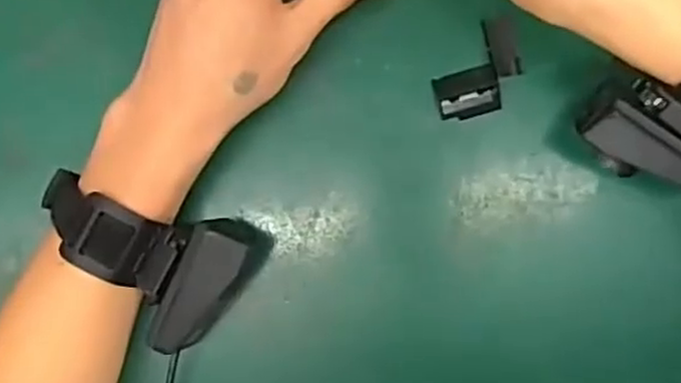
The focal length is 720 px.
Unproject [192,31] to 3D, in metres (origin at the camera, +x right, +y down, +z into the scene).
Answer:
(-0.067, -0.073, 0.330)

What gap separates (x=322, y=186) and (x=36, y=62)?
0.173 m

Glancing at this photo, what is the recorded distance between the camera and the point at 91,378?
354 millimetres

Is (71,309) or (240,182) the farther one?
(240,182)

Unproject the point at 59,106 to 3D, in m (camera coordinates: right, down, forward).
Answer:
(-0.157, -0.047, 0.405)

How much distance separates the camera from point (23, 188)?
0.401m

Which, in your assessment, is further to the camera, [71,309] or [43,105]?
[43,105]

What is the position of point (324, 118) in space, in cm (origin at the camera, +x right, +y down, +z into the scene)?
(-0.8, -3.8, 38.3)

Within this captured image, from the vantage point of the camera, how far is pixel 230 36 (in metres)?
0.330

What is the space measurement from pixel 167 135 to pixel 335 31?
10.4cm

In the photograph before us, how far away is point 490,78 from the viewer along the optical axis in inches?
14.88

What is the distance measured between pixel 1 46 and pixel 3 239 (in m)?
0.105

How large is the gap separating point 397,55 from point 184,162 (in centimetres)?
12.5

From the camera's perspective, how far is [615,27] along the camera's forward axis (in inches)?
11.73

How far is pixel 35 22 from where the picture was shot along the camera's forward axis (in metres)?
0.396

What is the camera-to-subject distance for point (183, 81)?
0.334 metres

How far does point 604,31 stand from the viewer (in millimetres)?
300

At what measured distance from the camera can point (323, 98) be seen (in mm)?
381

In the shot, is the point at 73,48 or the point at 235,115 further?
the point at 73,48

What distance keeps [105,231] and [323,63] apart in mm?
138
